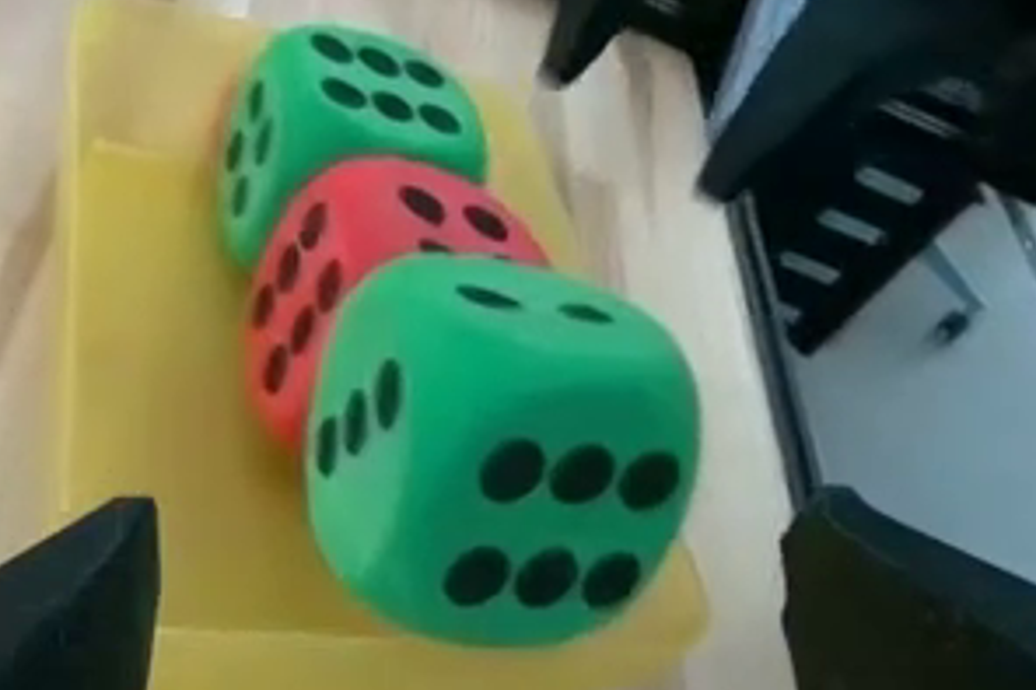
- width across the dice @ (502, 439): 3.9 inches.
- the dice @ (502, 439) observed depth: 10.1 inches.
